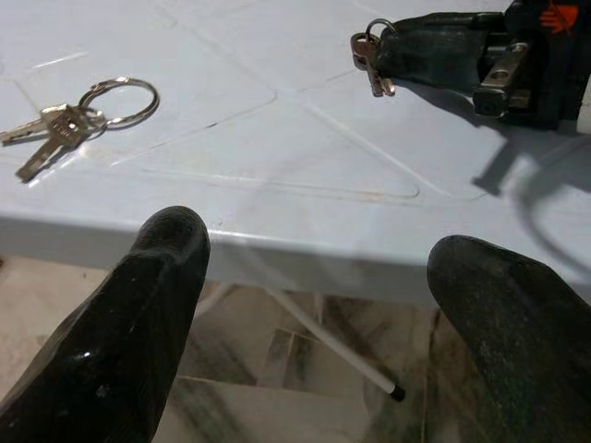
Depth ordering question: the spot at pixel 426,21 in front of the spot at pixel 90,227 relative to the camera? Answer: No
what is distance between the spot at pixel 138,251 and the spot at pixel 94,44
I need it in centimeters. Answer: 24.1cm
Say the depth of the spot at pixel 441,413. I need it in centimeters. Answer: 80.9cm
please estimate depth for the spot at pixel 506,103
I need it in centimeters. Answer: 15.0cm
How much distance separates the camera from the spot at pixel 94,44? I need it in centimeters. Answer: 25.2cm
